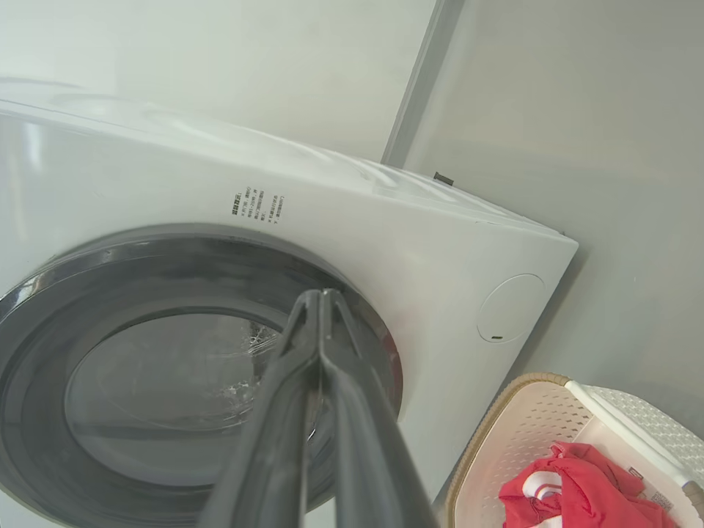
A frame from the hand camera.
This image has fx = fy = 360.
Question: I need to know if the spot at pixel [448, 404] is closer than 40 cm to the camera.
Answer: No.

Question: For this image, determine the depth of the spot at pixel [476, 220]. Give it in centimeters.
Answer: ~46.6 cm.

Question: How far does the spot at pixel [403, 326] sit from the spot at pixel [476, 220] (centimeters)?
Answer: ~16.6 cm.

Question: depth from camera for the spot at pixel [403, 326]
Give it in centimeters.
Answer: ~49.3 cm.

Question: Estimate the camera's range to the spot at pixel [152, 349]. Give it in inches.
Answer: ~17.1 in.

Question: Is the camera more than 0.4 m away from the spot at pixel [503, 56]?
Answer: Yes.

